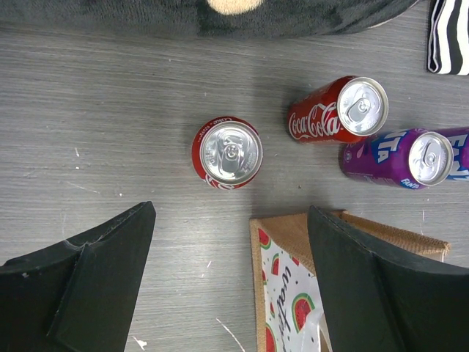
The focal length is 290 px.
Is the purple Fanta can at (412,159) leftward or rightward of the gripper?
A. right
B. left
A
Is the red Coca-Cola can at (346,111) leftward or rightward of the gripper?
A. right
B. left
A
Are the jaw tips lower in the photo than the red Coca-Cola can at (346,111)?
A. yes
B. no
A
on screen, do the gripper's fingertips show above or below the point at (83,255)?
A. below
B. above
B
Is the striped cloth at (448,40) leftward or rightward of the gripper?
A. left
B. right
B
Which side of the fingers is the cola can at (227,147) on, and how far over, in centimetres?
0.4cm to the left
